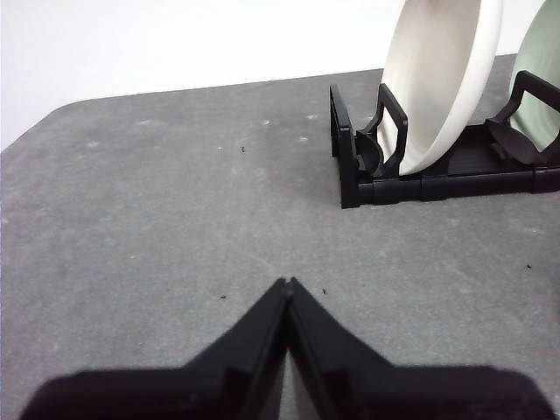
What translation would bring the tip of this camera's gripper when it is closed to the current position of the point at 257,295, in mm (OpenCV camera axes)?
(-22, 31, 159)

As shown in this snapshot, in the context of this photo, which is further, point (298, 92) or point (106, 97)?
point (106, 97)

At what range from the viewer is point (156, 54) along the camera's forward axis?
0.682 m

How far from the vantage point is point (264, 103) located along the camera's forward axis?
2.005ft

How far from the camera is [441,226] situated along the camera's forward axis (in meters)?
0.326

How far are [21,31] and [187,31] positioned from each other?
27.0 centimetres

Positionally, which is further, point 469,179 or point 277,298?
point 469,179

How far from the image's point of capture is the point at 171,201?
0.398m

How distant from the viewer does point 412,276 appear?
0.283 m

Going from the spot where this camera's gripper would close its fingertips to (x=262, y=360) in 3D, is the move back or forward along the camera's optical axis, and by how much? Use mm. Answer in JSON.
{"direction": "back", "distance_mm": 41}

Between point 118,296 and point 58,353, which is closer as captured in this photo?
point 58,353

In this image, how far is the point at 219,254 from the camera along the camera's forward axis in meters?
0.324

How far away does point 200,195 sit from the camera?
402 mm

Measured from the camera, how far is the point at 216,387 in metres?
0.054

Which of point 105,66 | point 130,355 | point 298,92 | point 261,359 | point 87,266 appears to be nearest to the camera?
point 261,359

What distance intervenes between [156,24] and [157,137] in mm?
242

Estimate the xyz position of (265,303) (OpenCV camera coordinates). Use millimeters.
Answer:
(-6, 25, 109)

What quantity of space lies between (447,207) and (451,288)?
97mm

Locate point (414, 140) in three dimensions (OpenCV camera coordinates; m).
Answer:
(0.114, -0.063, 0.355)

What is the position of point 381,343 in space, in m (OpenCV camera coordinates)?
(0.057, 0.080, 0.240)

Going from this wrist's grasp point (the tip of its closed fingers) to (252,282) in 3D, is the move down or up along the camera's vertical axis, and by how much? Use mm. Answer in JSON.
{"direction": "down", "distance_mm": 23}

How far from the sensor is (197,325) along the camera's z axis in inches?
10.47

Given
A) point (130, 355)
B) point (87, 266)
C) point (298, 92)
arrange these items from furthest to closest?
point (298, 92) > point (87, 266) > point (130, 355)

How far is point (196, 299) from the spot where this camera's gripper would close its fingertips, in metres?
0.178

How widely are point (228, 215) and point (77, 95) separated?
1.687 ft

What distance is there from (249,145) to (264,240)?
7.51 inches

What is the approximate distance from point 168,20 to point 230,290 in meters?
0.542
